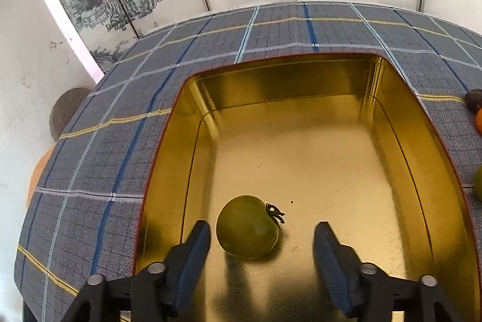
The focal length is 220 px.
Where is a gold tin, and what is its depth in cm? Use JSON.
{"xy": [428, 126], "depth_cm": 10.7}
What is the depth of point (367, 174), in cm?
14.9
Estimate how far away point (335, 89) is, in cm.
18.6
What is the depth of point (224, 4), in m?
0.80
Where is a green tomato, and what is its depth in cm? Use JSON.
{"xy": [248, 227], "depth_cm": 11.3}
